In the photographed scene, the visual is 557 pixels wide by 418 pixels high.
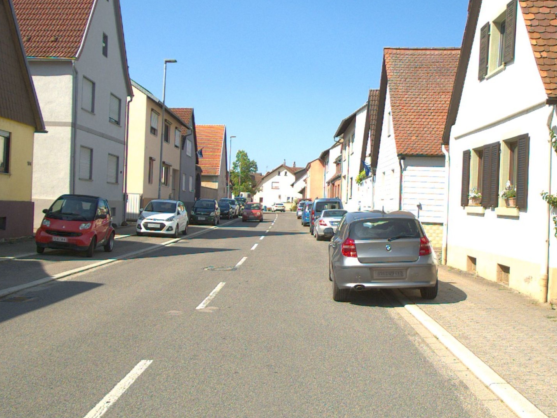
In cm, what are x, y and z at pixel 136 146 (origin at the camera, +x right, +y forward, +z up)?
(-839, 3770, 352)

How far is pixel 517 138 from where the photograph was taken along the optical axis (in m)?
11.8

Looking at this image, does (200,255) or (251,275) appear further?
(200,255)

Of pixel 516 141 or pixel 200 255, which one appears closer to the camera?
pixel 516 141

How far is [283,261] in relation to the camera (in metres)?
17.1

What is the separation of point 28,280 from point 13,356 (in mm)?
6201

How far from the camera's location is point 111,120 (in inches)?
1205

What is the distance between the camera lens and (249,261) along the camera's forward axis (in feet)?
55.8

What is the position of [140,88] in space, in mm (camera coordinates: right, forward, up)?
(-8092, 37495, 6745)

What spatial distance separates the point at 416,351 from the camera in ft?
22.1

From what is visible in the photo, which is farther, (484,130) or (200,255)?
(200,255)

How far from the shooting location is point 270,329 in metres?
7.85

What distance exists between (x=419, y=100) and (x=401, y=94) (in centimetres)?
77

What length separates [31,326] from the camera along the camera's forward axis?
8023 millimetres

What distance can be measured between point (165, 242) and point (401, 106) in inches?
414

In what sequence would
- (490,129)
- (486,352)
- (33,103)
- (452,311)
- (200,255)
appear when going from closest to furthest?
(486,352), (452,311), (490,129), (200,255), (33,103)

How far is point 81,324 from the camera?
8.10 metres

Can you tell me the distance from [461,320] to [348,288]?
2.17 meters

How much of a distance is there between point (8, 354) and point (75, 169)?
1960cm

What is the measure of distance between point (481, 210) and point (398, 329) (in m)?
6.56

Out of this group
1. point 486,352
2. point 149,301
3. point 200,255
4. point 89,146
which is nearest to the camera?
point 486,352

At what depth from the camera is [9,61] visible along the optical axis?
1945cm

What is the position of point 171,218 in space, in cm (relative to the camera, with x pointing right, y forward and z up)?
(-449, 2668, -37)
